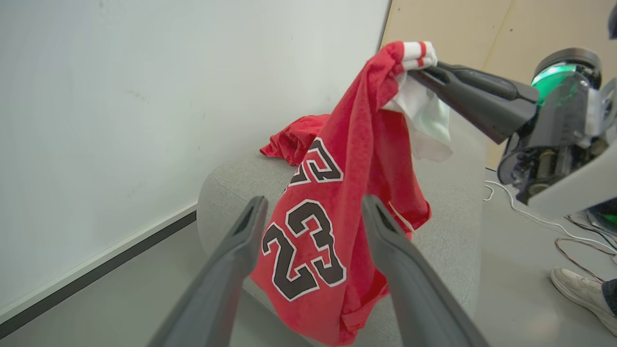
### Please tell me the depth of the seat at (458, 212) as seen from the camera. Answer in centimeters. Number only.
46.8

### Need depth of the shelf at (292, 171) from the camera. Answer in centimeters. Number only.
not in view

